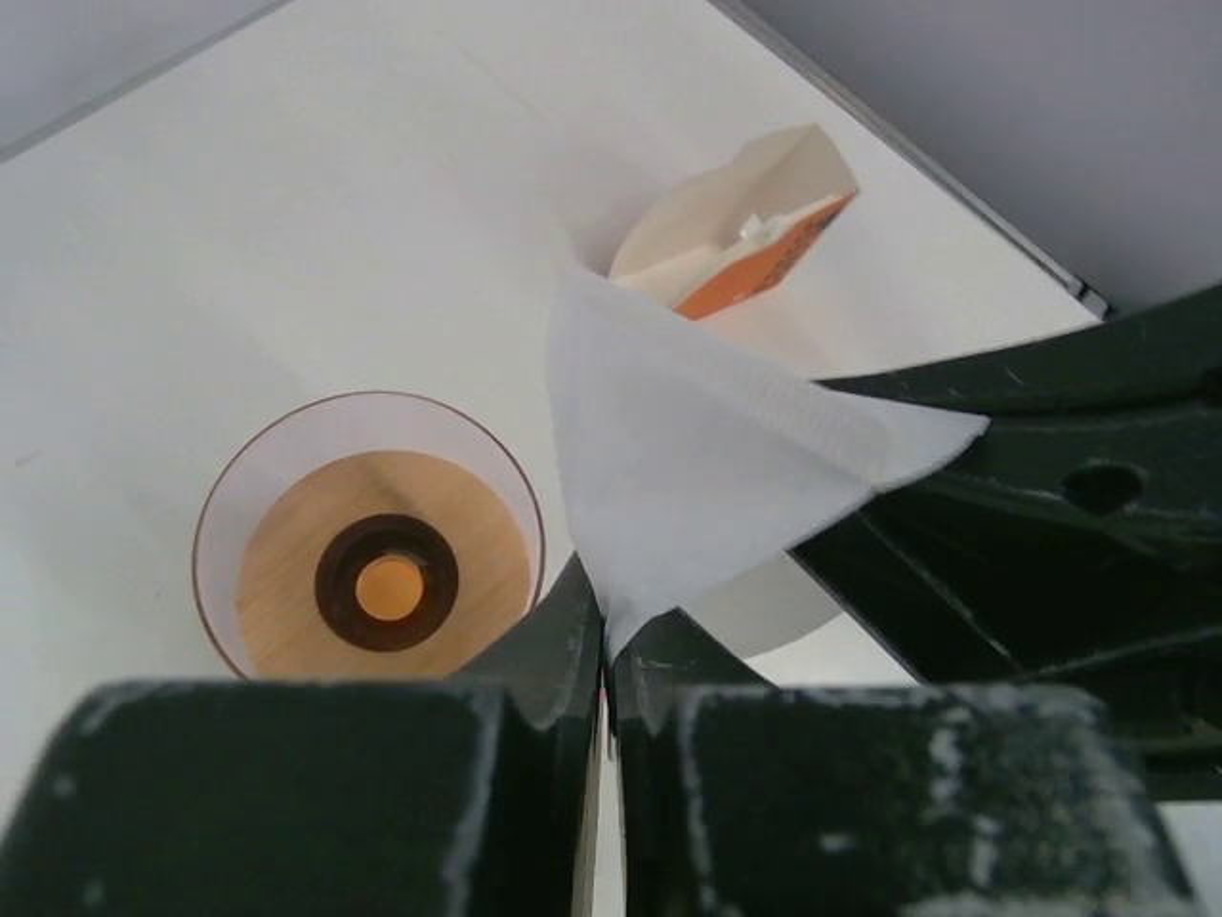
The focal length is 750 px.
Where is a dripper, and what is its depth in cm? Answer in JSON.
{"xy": [373, 541], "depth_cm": 32.4}
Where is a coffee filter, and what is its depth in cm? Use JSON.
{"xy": [707, 440], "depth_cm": 13.6}
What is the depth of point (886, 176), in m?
0.652
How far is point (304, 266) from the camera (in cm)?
50.6
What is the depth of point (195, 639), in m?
0.418
